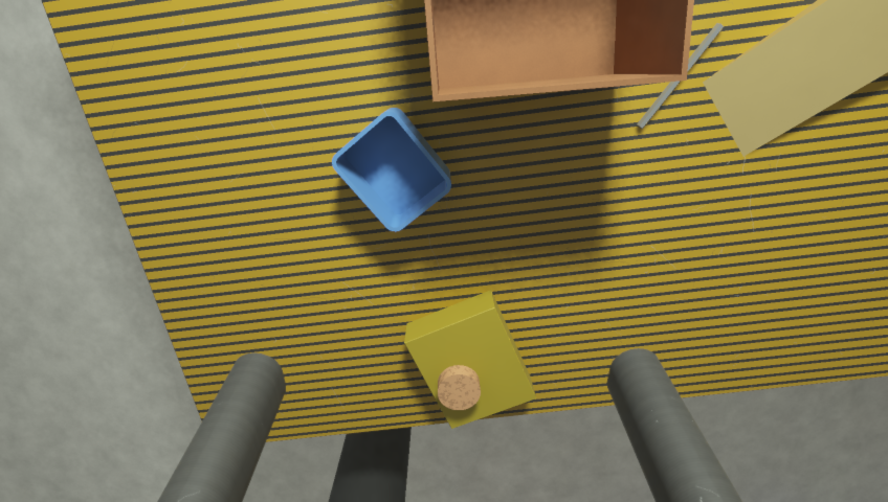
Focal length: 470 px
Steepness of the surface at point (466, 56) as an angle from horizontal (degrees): 0
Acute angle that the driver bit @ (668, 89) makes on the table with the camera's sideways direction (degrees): 56
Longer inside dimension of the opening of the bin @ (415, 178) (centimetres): 6.2
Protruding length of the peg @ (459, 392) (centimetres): 1.2
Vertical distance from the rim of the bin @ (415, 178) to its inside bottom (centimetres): 3.3
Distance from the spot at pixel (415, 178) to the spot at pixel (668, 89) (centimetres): 19.0
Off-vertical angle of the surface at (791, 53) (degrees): 82
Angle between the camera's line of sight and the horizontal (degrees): 69
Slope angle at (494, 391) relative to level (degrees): 0
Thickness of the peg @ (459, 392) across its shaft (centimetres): 3.4
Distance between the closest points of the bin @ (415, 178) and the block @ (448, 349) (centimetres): 8.7
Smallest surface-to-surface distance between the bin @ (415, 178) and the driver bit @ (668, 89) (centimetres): 13.9
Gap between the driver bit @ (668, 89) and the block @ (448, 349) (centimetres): 16.7
